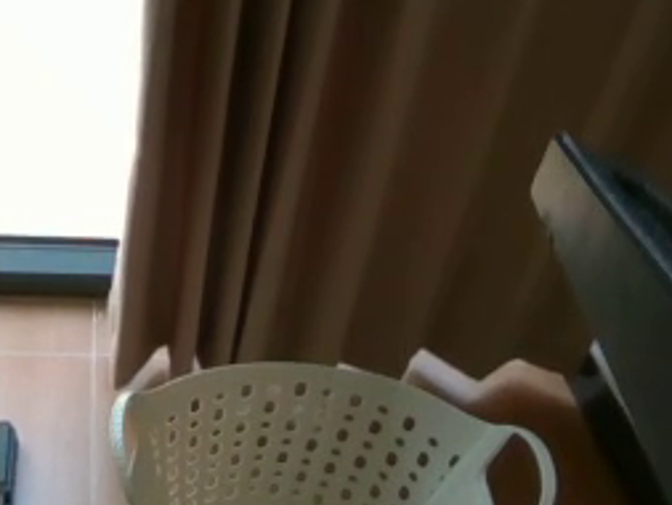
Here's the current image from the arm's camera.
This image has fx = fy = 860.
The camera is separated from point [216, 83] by 104.5 centimetres.
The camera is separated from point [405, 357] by 142.3 centimetres.
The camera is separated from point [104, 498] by 123.2 centimetres.
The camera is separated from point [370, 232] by 122.4 centimetres.
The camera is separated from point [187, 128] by 110.6 centimetres.
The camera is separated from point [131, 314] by 128.3 centimetres.
